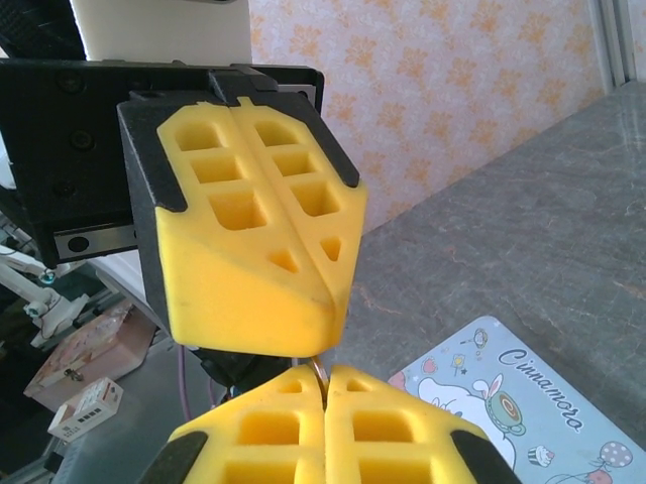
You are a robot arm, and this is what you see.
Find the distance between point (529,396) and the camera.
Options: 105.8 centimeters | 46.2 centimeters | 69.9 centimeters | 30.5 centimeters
30.5 centimeters

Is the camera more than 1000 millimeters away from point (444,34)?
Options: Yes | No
No

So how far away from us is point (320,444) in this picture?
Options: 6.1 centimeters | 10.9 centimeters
6.1 centimeters

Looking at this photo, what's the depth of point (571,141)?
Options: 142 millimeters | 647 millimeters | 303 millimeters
647 millimeters

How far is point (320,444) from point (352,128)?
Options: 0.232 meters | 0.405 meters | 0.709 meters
0.709 meters

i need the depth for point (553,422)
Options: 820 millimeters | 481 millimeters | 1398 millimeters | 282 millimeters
282 millimeters

